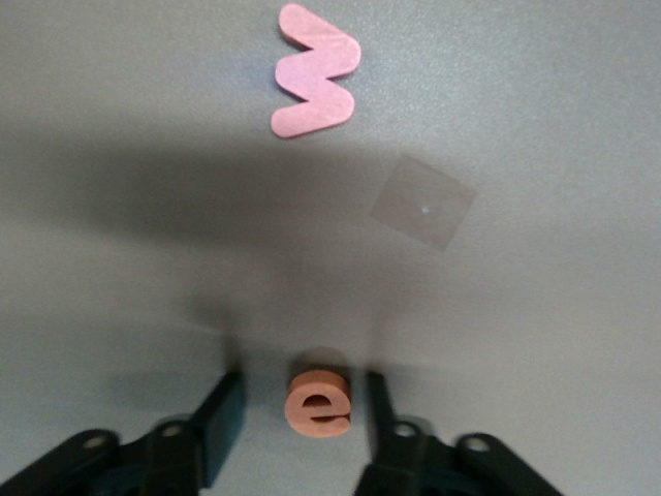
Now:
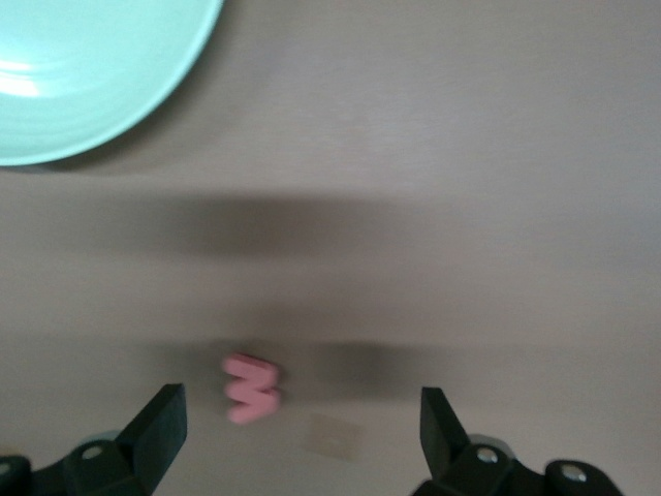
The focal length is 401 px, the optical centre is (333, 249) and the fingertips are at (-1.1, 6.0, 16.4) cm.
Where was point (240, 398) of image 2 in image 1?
[293, 87]
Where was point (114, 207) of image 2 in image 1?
out of view
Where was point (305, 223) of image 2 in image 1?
out of view
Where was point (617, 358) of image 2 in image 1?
out of view
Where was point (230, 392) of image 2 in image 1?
[281, 77]
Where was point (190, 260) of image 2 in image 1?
out of view
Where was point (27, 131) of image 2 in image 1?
out of view
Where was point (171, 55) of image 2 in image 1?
out of view
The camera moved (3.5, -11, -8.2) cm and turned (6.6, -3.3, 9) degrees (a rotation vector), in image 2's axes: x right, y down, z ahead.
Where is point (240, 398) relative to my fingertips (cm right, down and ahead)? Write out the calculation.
In image 1: (293, 87)
Lens distortion: small
Without the rotation = (293, 87) rotated by (-6.6, 3.3, -9) degrees = (297, 145)
Parallax in y = 145 - 398 = -253 px
Pixels from centre = 145 - 249 = -104 px
Depth = (focal length × move down - pixels from centre × move ahead) / parallax = (401 × (-11) - (-104) × (-8.2)) / (-253) = (-4411 - 852.8) / (-253) = -5263.8 / (-253) = 20.8 cm
Right of the camera = (x - centre x) × depth / focal length = (240 - 333) × 20.8 / 401 = -4.8 cm
Down from the camera = (y - centre y) × depth / focal length = (398 - 249) × 20.8 / 401 = 7.7 cm
Offset = (right, down, depth) - fingertips = (-4.8, 7.7, 20.8) - (-1.1, 6.0, 16.4) = (-3.7, 1.7, 4.4) cm
Would closing now pinch that exact spot? no
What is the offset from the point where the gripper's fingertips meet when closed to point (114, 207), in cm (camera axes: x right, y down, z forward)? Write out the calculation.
In image 1: out of view, so can't triangulate
Depth ≈ 19.3 cm
Right of the camera = (x - centre x) × depth / focal length = (114 - 333) × 19.3 / 401 = -10.5 cm
Down from the camera = (y - centre y) × depth / focal length = (207 - 249) × 19.3 / 401 = -2.0 cm
Offset = (right, down, depth) - fingertips = (-10.5, -2.0, 19.3) - (-1.1, 6.0, 16.4) = (-9.4, -8.0, 2.9) cm
Would closing now pinch that exact spot? no
